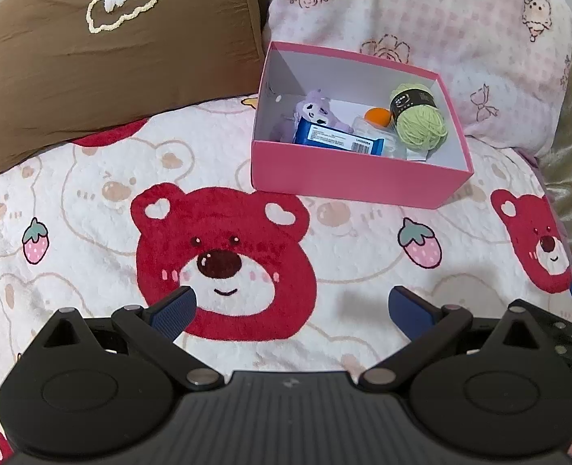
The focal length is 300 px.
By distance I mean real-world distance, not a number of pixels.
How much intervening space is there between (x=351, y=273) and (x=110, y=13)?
21.35 inches

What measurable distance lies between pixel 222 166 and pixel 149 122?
0.164 metres

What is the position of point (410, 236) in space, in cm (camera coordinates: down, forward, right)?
(0.7, 41.9, 18.2)

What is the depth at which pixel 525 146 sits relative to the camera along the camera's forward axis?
48.6cm

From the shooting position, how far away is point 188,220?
1.292 ft

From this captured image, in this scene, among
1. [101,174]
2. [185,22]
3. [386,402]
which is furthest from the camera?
[101,174]

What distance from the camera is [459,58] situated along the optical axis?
0.410 m

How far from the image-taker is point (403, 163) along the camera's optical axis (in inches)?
13.23

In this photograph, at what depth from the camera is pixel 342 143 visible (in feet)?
1.345

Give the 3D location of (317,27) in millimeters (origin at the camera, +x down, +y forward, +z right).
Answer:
(-321, 394, 49)

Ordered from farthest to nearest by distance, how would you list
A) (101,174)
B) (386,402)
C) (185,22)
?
(101,174), (185,22), (386,402)

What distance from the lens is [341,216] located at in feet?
1.388

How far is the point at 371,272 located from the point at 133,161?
1.283 ft

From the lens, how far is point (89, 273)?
0.346 meters

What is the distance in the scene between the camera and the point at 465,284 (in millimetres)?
387

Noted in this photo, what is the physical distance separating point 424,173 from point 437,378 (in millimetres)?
345

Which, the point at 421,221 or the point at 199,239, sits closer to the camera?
the point at 199,239

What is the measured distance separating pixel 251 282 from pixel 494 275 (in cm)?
37.3

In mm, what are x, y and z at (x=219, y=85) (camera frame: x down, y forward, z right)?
(-245, 456, -113)

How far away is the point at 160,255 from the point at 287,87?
35.0cm

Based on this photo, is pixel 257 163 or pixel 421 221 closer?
pixel 257 163

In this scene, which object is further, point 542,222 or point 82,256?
point 542,222

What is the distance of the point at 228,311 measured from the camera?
34.6cm
